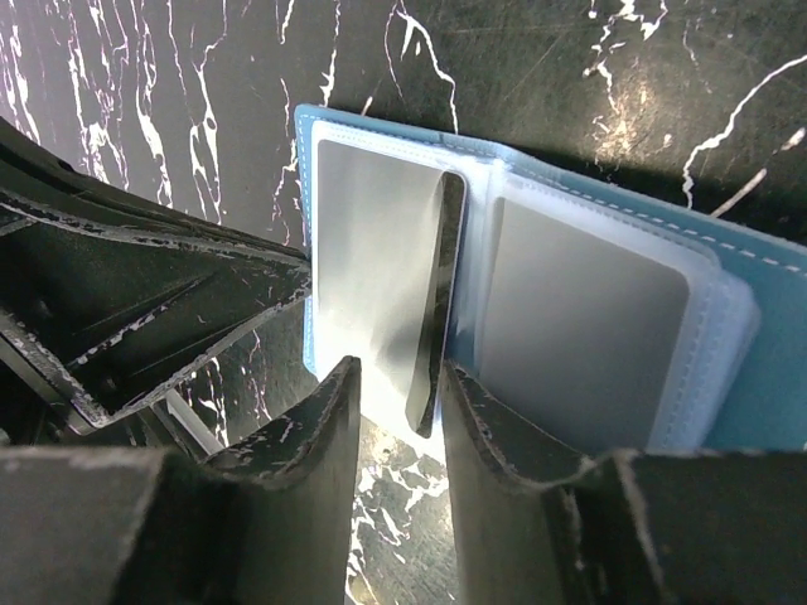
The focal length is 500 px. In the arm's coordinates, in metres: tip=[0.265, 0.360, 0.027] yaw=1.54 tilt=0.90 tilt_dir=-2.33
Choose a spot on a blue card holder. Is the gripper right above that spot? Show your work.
Blue card holder: pixel (747, 276)
Going straight down, the gripper lands at: (416, 365)
Gap right in the image ≈ 0.081 m
Gap up in the image ≈ 0.043 m
Image right, in the arm's axes = (cos(yaw), sin(yaw)) = (cos(1.54), sin(1.54)) = (0.031, 1.000)
Image up, in the arm's axes = (-sin(yaw), cos(yaw)) = (-1.000, 0.031)
Move = gap right * image right + gap up * image up = 0.081 * (0.031, 1.000) + 0.043 * (-1.000, 0.031) = (-0.040, 0.082) m
Goal = tip + move = (0.265, 0.360) + (-0.040, 0.082) = (0.225, 0.442) m
Distance to move = sqrt((-0.040)^2 + 0.082^2) = 0.091 m
Lined up (within 0.02 m)? 0.091 >= 0.02, so no
